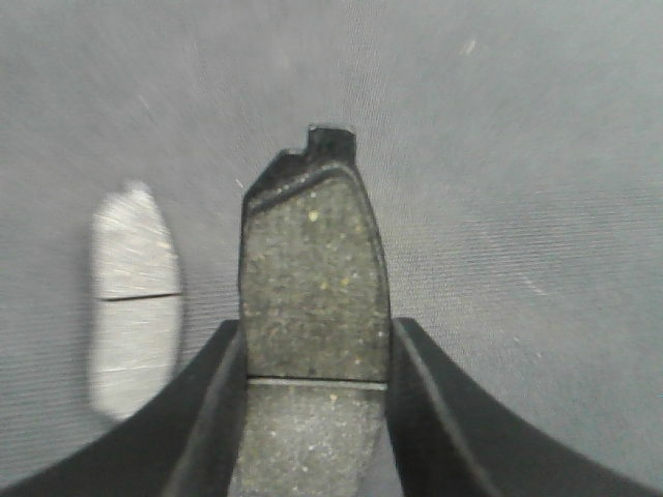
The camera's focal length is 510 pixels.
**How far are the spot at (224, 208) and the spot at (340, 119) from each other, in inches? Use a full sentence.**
The distance from the spot at (224, 208) to the spot at (340, 119) is 3.2 in.

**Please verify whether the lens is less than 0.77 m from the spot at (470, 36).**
Yes

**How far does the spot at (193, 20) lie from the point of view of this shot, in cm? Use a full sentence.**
The distance between the lens and the spot at (193, 20) is 27.5 cm.

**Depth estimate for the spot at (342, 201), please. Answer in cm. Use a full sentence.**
The spot at (342, 201) sits 11.6 cm from the camera.

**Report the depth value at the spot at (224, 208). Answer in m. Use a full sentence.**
In this image, the depth of the spot at (224, 208) is roughly 0.253 m.

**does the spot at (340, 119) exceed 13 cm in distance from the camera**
Yes

